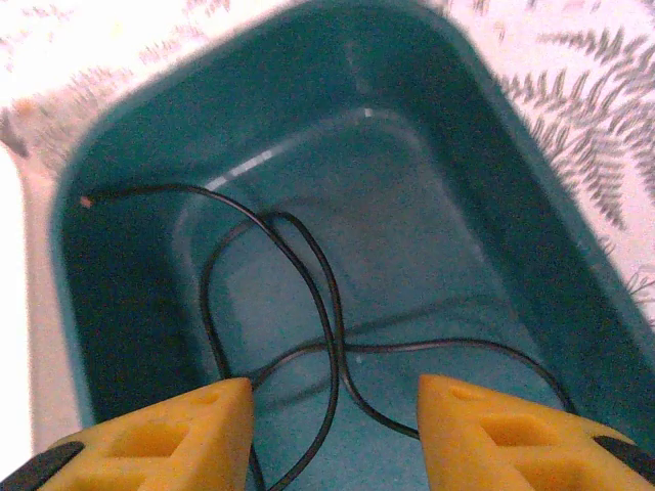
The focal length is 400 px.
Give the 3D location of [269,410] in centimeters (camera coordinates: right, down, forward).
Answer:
(-2.7, 7.4, 17.7)

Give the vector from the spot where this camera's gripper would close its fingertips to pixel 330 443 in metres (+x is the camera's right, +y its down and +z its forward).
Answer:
(-0.001, 0.048, 0.075)

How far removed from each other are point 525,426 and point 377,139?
0.472ft

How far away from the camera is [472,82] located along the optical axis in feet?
0.40

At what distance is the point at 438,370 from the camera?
6.45 inches

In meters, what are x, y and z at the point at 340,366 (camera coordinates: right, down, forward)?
(0.004, 0.052, 0.172)

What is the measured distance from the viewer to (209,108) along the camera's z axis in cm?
16.5

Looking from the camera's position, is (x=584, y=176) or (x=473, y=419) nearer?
(x=473, y=419)

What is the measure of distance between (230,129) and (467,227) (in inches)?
4.42

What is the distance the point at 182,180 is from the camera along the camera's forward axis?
0.19 meters

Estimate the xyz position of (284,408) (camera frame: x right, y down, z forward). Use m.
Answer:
(-0.021, 0.072, 0.176)

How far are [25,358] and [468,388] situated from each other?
14.8 cm

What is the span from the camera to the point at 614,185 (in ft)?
0.55

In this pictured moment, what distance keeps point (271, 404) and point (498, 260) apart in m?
0.12

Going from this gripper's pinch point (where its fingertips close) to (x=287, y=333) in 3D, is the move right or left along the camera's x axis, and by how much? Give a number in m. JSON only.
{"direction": "left", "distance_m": 0.021}

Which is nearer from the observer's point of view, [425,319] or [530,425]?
[530,425]

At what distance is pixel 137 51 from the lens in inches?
9.60

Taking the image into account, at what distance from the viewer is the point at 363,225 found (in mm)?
183

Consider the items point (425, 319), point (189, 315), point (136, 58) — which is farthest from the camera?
point (136, 58)

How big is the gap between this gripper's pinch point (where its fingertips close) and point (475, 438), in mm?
38

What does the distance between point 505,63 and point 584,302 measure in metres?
0.13

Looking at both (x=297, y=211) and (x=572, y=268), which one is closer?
(x=572, y=268)

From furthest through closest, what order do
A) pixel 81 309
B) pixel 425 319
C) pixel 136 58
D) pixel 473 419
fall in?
pixel 136 58 > pixel 425 319 > pixel 81 309 > pixel 473 419

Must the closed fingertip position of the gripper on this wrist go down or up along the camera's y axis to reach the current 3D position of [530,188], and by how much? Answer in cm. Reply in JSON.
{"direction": "up", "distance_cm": 5.2}

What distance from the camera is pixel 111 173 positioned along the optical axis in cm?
16.3

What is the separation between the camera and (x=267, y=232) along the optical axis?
186 mm
